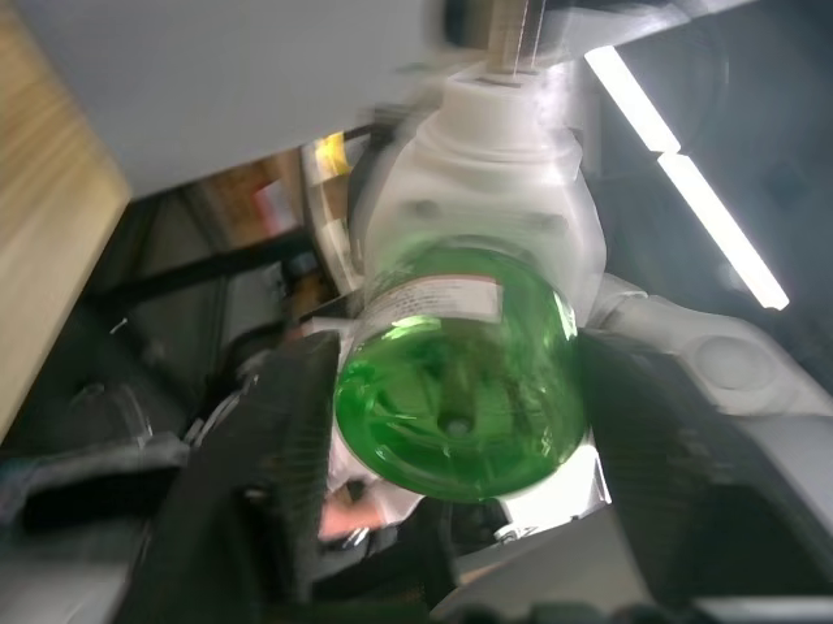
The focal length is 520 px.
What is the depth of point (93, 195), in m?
0.426
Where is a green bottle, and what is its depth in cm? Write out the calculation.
Location: (458, 402)
Opposite edges: (357, 331), (585, 422)
Size in the image = sqrt((585 - 357)**2 + (422 - 331)**2) = 245 px
Physical size ~ 4.6 cm
Distance from the camera = focal length * physical size / size in the image = 520 * 4.6 / 245 = 9.8 cm
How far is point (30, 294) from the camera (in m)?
0.321
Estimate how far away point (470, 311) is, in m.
0.095
